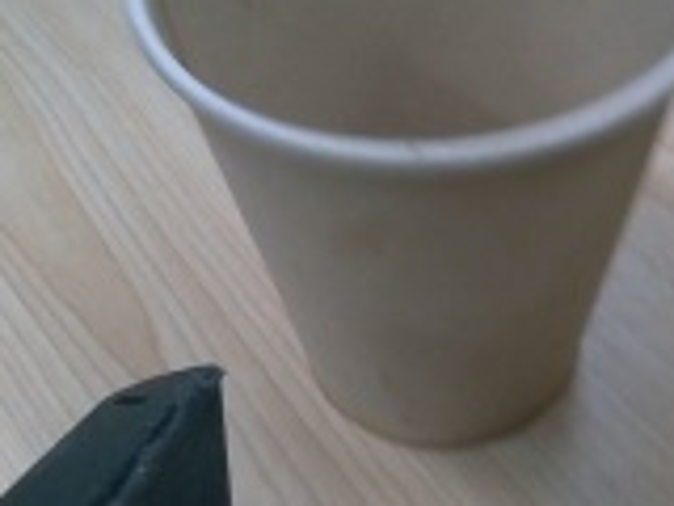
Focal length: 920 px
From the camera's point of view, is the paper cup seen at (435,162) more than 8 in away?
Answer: no
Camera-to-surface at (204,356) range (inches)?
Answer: about 7.1 in
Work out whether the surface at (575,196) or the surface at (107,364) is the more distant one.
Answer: the surface at (107,364)
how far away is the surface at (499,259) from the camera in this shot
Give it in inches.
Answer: about 4.4 in
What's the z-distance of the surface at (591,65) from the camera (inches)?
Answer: about 5.7 in
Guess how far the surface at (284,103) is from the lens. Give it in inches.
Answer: about 6.1 in
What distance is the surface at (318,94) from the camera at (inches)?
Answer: about 6.3 in
